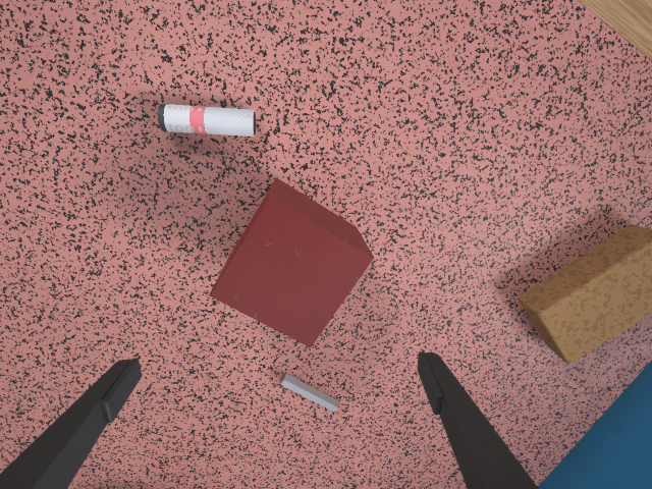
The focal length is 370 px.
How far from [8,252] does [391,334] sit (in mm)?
249

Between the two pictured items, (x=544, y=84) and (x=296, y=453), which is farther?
(x=296, y=453)

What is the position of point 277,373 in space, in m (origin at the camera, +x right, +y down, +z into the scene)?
(-0.035, 0.092, 0.268)

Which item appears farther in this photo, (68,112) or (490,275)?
(490,275)

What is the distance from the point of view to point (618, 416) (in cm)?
55.2

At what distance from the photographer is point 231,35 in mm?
201

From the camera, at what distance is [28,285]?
0.770 ft

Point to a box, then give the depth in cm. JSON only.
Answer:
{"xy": [594, 294], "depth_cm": 23.8}

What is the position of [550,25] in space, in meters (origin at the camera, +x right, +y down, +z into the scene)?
(0.127, -0.123, 0.212)

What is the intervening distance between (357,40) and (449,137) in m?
0.077

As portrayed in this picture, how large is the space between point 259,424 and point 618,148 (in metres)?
0.308

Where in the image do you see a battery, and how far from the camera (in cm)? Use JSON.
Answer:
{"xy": [207, 120], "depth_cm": 20.0}

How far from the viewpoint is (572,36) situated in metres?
0.214

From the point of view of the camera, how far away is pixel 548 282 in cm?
25.5

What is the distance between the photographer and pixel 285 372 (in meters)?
0.268

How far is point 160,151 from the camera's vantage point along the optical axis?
216mm

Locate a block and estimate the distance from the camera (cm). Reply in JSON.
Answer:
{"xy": [292, 265], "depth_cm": 18.1}

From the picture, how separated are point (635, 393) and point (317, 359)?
1.815 feet

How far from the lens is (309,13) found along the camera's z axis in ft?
0.659

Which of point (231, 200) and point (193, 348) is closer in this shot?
point (231, 200)
